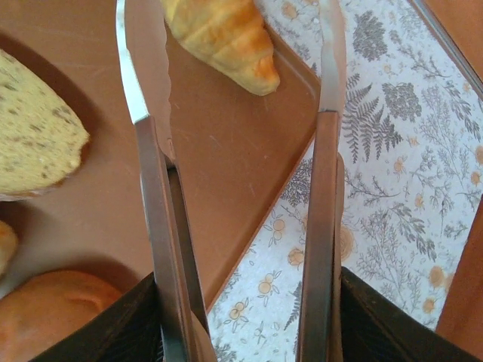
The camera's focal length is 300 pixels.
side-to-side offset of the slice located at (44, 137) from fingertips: 129 mm to the left
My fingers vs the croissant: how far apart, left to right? 18 mm to the left
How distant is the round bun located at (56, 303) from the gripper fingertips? 141 mm
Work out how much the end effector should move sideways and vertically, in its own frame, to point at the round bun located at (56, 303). 112 mm to the left, then 69 mm down
